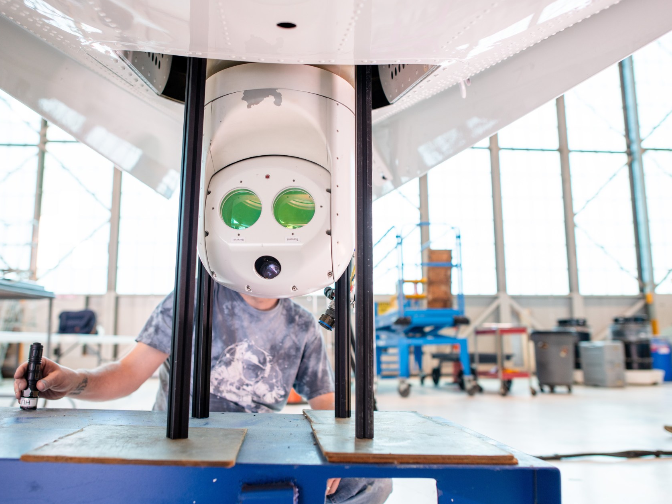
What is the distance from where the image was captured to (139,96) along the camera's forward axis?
123cm

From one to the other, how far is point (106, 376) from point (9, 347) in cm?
815

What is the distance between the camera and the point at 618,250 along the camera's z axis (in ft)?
30.8

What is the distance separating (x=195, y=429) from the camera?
859 millimetres

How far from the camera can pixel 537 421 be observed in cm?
353

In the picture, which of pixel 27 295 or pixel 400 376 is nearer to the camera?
pixel 27 295

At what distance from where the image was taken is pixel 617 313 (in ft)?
30.2

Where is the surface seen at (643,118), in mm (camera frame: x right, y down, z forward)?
(5860, -2548, 9548)

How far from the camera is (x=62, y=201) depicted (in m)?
8.21

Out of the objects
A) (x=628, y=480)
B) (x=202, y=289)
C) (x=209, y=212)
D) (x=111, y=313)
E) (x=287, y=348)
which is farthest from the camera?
(x=111, y=313)

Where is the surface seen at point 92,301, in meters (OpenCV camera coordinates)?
(-4.25, 0.86, 8.14)

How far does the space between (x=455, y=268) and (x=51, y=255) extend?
6.65 m

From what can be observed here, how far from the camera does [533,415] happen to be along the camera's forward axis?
12.6 feet

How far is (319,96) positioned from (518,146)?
9253 mm

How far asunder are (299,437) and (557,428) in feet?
9.74

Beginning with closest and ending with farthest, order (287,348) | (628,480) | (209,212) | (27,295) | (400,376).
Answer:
(209,212)
(287,348)
(628,480)
(27,295)
(400,376)

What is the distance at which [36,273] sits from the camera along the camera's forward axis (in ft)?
25.8

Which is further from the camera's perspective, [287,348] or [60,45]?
[287,348]

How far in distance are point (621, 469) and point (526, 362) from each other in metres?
4.01

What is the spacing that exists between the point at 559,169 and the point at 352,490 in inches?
378

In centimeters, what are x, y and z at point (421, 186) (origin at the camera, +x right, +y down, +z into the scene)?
(158, -122, 909)

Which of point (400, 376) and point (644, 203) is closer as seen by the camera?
point (400, 376)

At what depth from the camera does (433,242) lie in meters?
8.29
